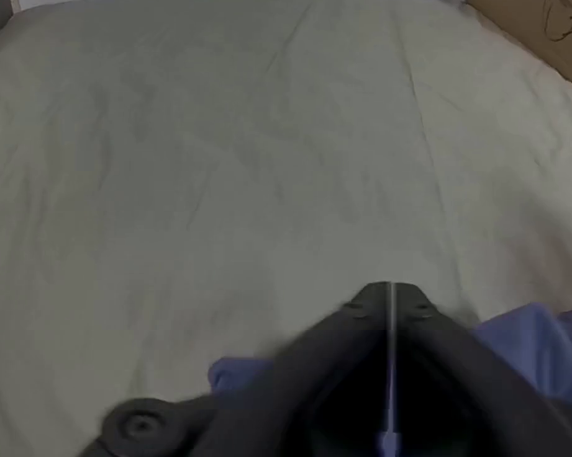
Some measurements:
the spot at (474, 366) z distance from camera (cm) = 6.6
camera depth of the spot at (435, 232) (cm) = 29.2
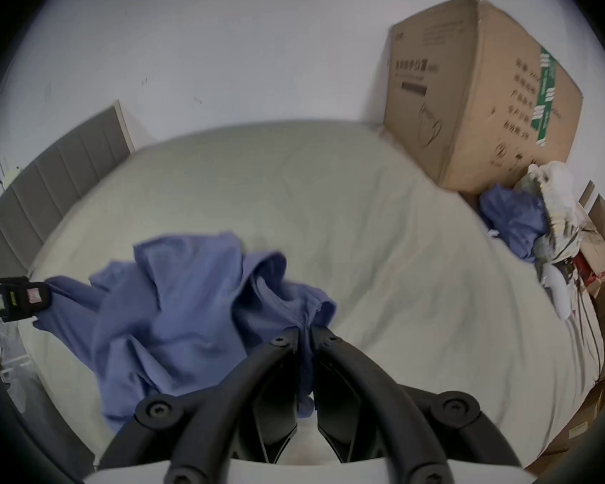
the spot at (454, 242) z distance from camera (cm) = 29.0
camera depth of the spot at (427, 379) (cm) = 16.0
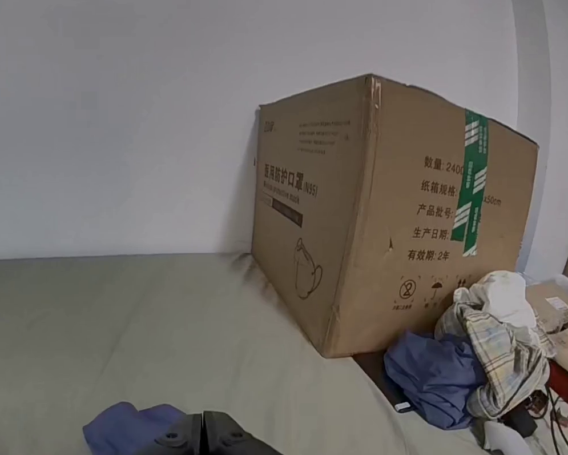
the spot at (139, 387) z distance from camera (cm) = 41.6
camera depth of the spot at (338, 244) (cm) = 57.3
